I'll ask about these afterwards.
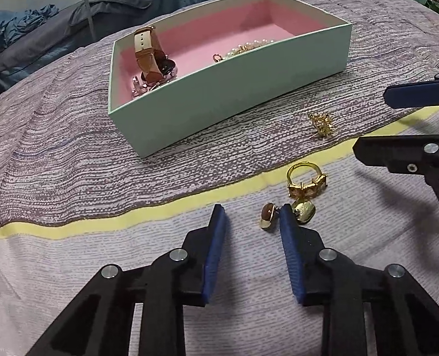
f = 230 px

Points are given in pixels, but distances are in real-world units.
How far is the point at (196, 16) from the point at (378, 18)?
272 mm.

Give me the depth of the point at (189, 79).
135 mm.

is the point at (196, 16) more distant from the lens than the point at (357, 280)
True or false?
True.

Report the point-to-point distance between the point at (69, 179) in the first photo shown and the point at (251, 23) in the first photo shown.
274 mm.

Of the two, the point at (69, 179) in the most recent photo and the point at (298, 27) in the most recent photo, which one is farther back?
The point at (298, 27) in the most recent photo.

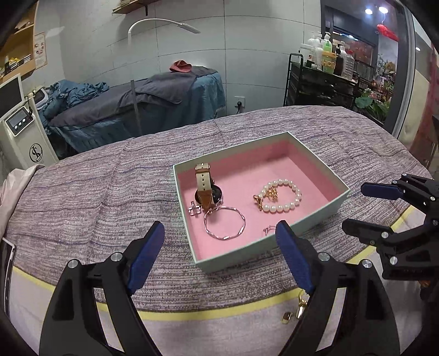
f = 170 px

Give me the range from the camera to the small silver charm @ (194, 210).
232 mm.

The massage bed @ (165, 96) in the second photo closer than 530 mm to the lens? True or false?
False.

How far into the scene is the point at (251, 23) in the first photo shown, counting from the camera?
249 mm.

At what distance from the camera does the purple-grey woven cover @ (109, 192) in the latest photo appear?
258 mm.

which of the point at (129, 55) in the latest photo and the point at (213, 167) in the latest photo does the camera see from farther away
The point at (129, 55) in the latest photo.

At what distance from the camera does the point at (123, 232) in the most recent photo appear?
205 mm.

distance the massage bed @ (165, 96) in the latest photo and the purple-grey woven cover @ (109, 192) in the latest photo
597 mm.

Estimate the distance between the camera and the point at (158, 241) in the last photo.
103 mm.

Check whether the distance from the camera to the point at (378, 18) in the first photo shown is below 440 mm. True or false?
True.

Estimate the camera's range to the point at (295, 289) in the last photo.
141 mm.

